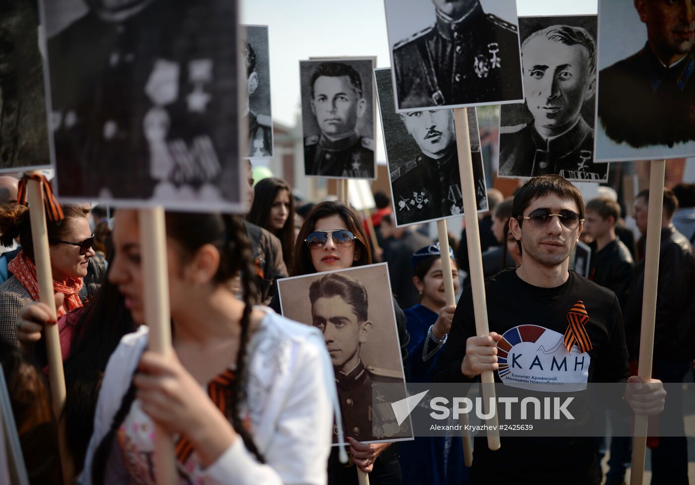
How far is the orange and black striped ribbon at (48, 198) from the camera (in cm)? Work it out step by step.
Edges: (18, 188), (63, 213)
Real span: about 21.5 cm
Apparent span = sqrt((63 - 18)^2 + (213 - 188)^2) = 51 px
Focal length: about 650 px
Depth = focal length * real span / apparent span = 650 * 21.5 / 51 = 274.0 cm
